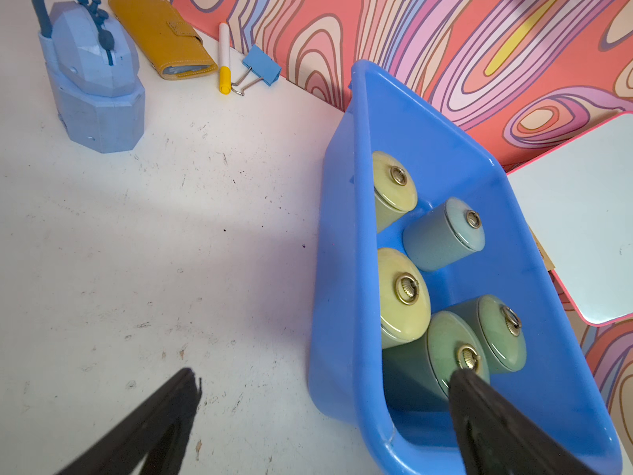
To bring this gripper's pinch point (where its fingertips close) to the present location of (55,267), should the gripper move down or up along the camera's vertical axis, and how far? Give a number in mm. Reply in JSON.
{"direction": "up", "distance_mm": 29}

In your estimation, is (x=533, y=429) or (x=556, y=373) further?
(x=556, y=373)

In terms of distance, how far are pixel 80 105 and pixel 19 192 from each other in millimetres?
76

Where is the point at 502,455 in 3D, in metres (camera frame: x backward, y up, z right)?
(-0.069, -0.053, 0.049)

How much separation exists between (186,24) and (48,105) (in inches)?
7.74

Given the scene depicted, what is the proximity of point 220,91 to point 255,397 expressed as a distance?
344mm

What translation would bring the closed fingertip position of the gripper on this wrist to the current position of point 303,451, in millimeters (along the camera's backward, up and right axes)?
(-129, -119, -13)

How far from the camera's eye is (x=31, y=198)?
20.6 centimetres

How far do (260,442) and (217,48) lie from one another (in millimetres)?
459

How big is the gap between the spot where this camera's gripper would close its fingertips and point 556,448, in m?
0.064

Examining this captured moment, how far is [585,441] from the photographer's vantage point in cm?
25.9

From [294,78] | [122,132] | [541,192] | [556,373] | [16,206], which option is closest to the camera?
[16,206]

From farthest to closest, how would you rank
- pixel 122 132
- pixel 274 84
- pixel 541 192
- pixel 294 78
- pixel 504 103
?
pixel 541 192 > pixel 504 103 > pixel 294 78 > pixel 274 84 > pixel 122 132

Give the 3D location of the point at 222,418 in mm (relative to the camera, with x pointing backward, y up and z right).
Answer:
(-208, -131, -72)

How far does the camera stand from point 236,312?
0.246m

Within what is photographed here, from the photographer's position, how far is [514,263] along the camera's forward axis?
0.371 metres

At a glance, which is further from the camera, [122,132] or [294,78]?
[294,78]

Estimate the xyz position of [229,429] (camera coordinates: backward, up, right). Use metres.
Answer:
(-0.207, -0.138, -0.067)

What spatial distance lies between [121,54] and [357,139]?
0.194m

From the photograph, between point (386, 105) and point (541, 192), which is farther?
point (541, 192)

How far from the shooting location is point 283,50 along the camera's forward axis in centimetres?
44.7

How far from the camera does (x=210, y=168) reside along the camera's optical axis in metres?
0.298

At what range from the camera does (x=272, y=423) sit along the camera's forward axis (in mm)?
223

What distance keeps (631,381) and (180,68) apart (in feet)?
3.248

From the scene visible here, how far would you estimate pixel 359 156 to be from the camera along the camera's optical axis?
0.241 meters

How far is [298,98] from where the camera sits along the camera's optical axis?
0.443 metres

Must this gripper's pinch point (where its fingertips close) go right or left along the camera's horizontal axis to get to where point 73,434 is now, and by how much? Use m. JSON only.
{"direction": "left", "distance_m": 0.151}
